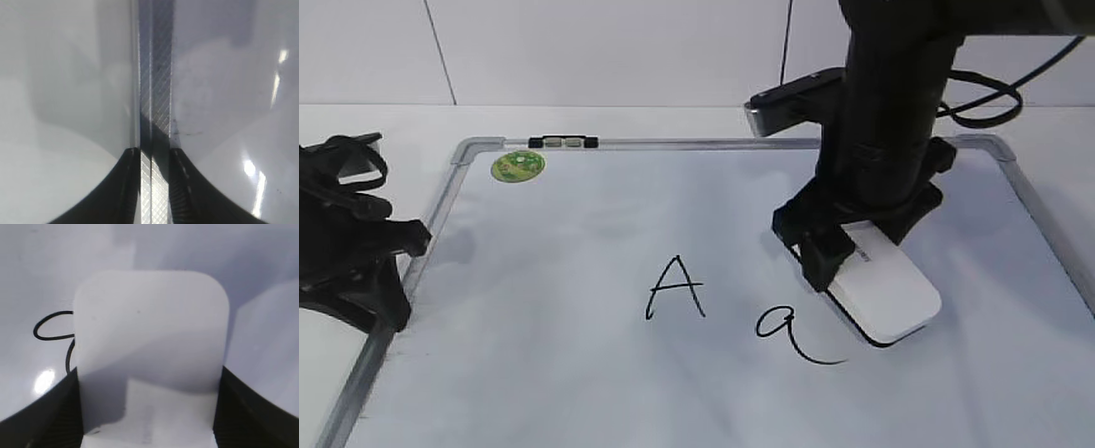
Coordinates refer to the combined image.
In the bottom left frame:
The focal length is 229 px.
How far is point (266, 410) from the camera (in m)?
0.07
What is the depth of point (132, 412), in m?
0.10
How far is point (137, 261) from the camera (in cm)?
14.8
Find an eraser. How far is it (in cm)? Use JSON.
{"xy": [149, 331], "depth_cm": 9.4}
